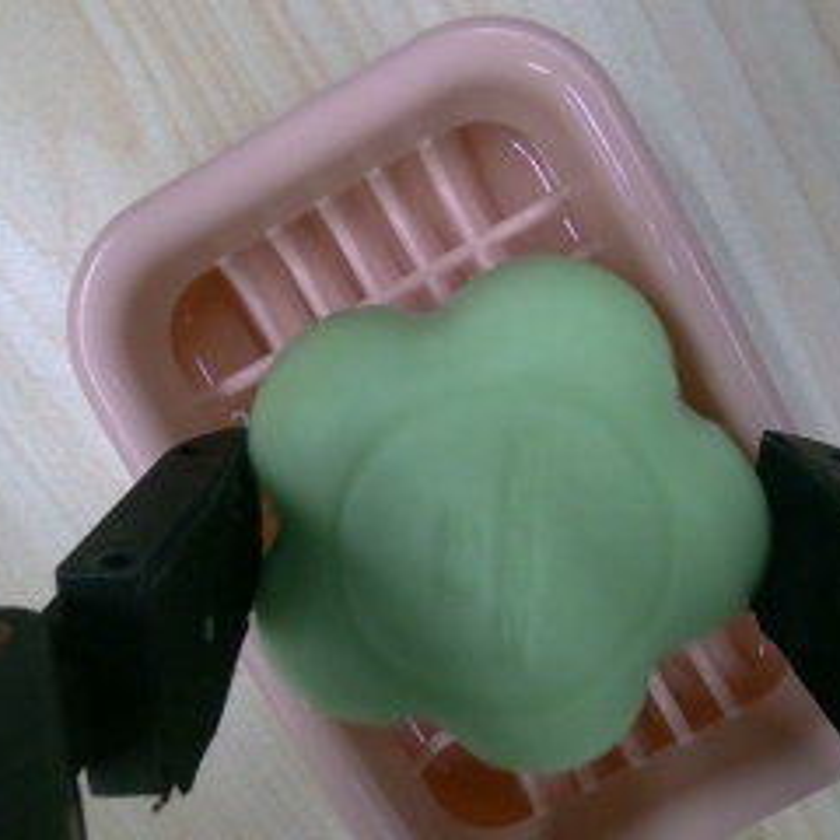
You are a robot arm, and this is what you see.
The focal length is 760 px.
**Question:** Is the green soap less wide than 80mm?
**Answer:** Yes.

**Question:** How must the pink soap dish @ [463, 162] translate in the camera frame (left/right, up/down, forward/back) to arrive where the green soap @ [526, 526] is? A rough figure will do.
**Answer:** Right by 3mm, down by 50mm, back by 50mm.

